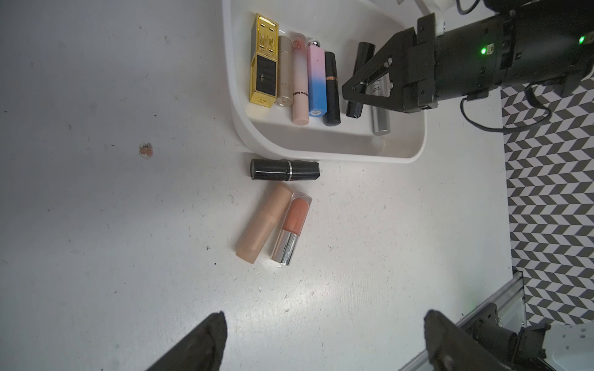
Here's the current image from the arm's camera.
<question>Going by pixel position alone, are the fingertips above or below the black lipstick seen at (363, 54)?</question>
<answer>below</answer>
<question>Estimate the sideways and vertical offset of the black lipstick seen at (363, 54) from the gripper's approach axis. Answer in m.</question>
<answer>0.059 meters right and 0.121 meters up</answer>
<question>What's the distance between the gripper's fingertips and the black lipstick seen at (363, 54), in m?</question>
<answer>0.271 meters</answer>
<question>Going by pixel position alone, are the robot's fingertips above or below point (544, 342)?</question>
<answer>above</answer>
